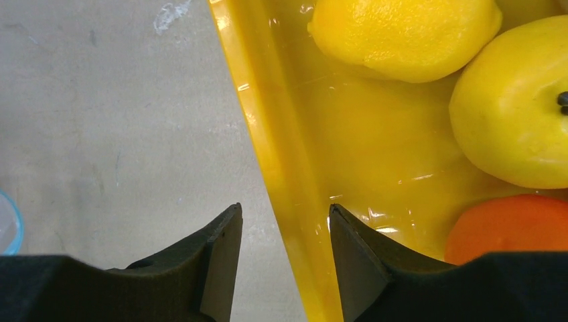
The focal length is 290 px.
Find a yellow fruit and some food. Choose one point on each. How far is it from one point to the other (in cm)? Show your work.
Yellow fruit: at (412, 39), depth ≈ 12.5 cm
Food: at (519, 223), depth ≈ 13.8 cm
Gap across the image ≈ 10.0 cm
Depth gap = 13.8 - 12.5 = 1.3 cm
Total distance = √(gap across the image² + depth gap²) = √(10.0² + 1.3²) = 10.1 cm
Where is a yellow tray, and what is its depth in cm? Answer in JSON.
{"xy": [356, 147], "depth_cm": 19.5}
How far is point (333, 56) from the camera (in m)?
0.14
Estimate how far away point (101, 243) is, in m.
0.26
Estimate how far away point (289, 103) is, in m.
0.20
